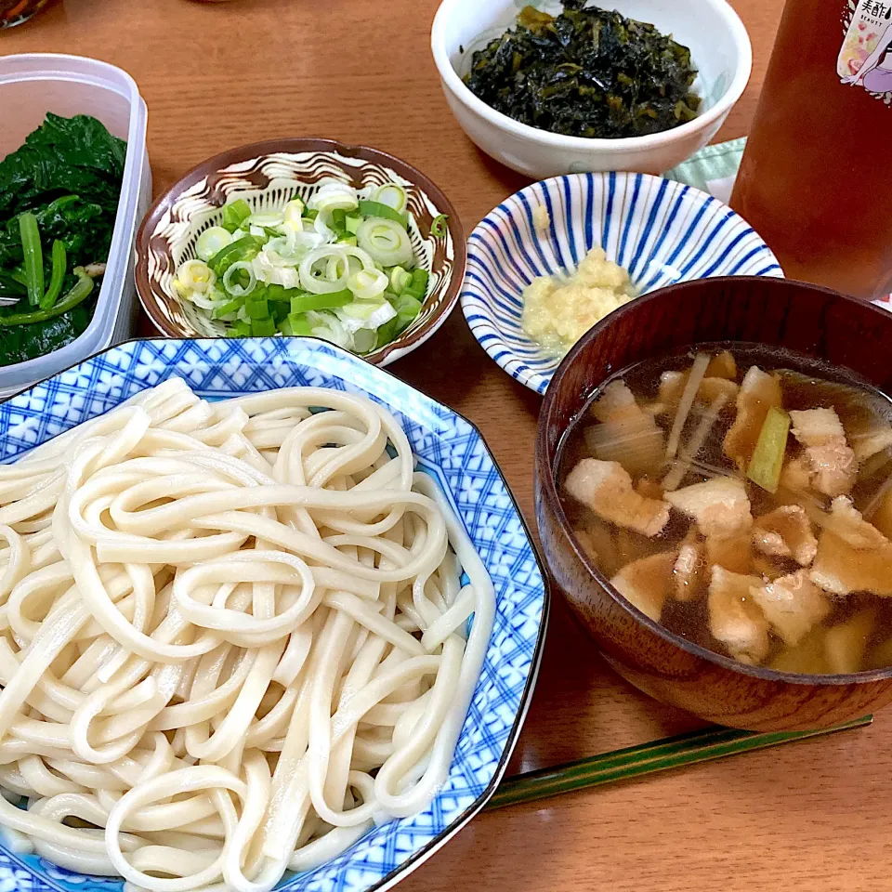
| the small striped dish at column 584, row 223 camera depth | 47 cm |
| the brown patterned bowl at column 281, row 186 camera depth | 47 cm |
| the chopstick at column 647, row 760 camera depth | 36 cm |
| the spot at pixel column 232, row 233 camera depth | 46 cm |
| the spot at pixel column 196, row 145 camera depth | 51 cm |
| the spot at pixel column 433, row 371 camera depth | 44 cm |
